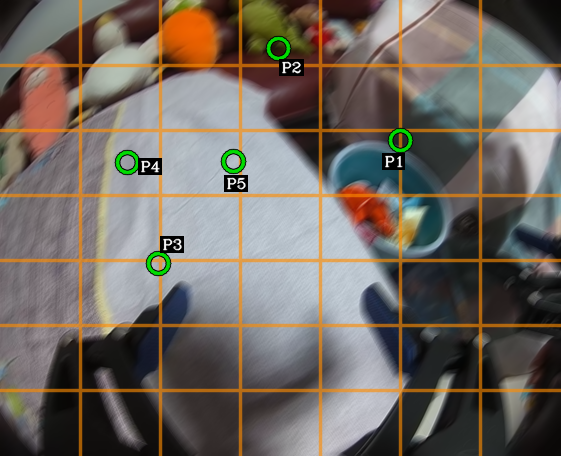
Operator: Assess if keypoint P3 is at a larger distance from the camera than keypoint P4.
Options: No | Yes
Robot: No
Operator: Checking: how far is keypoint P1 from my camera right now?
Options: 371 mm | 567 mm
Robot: 371 mm
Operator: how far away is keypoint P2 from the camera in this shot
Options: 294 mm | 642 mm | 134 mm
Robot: 642 mm
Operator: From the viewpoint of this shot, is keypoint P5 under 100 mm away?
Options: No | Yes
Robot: No
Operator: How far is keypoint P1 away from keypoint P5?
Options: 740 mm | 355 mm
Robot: 355 mm
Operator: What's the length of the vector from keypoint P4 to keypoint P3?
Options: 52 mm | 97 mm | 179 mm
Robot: 179 mm
